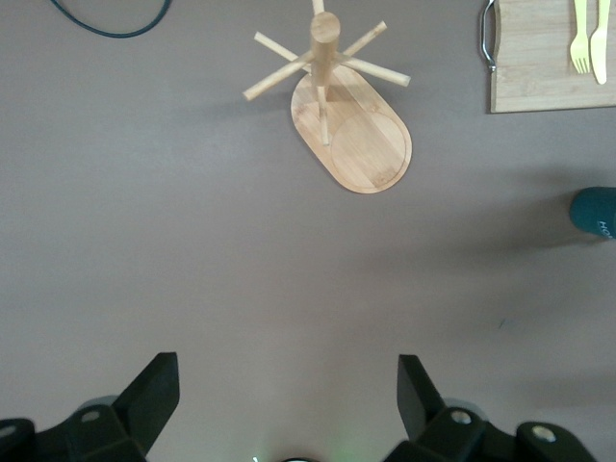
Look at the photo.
I need to know: is pixel column 347, row 427 nearer the camera than pixel column 152, row 375 is?
Answer: No
What is the distance between the camera and pixel column 133, row 339? Use a full sentence.
Answer: Pixel column 133, row 339 is at a depth of 26.1 inches.
How much distance separates the camera from pixel column 67, row 352? Use a full sentence.
Answer: In camera coordinates, pixel column 67, row 352 has a depth of 26.3 inches.
Quick one: depth of pixel column 223, row 252? Use a full sentence.
Answer: The z-distance from the camera to pixel column 223, row 252 is 24.9 inches.
